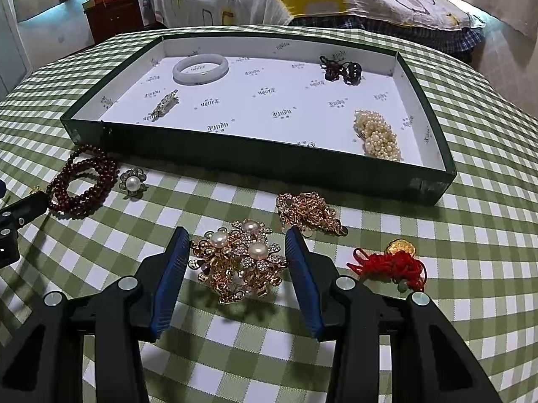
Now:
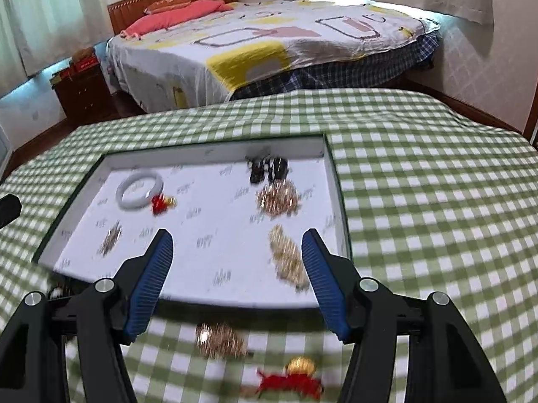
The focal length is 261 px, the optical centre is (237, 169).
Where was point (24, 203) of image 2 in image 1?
[52, 87]
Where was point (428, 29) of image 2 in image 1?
[473, 24]
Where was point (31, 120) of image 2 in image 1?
[57, 43]
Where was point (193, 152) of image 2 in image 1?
[267, 43]
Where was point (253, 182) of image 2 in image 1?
[328, 78]
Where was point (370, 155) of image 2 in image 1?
[432, 87]
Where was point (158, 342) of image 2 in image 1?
[224, 212]
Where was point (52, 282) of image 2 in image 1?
[78, 150]
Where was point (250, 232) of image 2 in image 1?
[331, 112]
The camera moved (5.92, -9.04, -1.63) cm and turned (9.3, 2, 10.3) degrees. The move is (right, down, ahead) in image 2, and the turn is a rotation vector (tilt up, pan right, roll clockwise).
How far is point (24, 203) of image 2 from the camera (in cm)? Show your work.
Same point in image 1: (52, 87)
Lens distortion: too large to triangulate
Depth by eye ≈ 37.5 cm
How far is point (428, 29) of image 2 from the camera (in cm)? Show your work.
Same point in image 1: (473, 24)
Lens distortion: too large to triangulate
Depth by eye ≈ 97.0 cm
